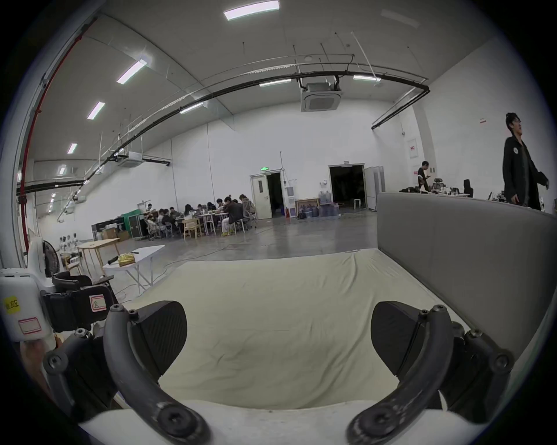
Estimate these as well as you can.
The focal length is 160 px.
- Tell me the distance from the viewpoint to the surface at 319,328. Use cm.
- It's roughly 61.0 cm from the lens.
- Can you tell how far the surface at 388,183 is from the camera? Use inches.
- The surface at 388,183 sits about 248.1 in away.
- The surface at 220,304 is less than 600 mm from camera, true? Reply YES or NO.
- NO
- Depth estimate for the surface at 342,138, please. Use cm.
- Estimated at 628.8 cm.
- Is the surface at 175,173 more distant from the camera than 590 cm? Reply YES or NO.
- YES
